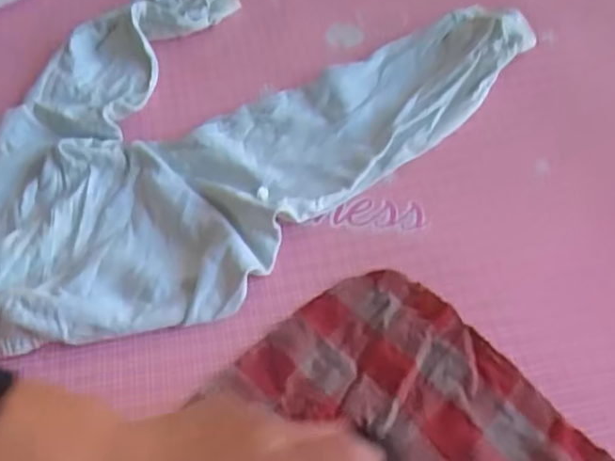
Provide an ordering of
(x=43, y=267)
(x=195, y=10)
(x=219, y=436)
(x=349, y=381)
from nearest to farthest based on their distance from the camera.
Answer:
(x=219, y=436)
(x=349, y=381)
(x=43, y=267)
(x=195, y=10)

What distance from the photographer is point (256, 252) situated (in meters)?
0.526

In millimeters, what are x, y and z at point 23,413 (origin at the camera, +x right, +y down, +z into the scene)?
(-133, 86, 296)

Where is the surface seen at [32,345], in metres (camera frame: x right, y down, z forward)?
(-0.204, 0.086, 0.469)

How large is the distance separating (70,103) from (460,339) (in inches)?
15.66

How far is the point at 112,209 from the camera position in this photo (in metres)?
0.548

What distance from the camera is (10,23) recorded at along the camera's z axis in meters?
0.709

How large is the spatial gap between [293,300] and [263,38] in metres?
0.359

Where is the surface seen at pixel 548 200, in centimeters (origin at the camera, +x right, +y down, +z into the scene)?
(20.1, -2.5, 55.2)

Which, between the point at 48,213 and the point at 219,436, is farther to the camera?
the point at 48,213

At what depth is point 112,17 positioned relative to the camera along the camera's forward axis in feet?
2.114

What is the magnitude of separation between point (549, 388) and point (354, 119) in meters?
0.280

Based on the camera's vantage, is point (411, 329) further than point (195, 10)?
No

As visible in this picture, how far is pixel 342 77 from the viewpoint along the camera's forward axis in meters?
0.607

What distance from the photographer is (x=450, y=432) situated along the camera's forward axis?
1.447 feet

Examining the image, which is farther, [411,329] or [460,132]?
[460,132]

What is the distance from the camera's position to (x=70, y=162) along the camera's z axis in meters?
0.557

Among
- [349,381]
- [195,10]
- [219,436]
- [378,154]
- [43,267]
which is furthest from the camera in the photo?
[195,10]

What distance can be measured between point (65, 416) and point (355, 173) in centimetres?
33.3

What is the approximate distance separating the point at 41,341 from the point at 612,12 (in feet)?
2.547

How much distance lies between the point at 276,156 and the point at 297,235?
8.1 centimetres

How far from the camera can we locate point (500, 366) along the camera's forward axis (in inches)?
18.41

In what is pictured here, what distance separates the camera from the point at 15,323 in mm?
461
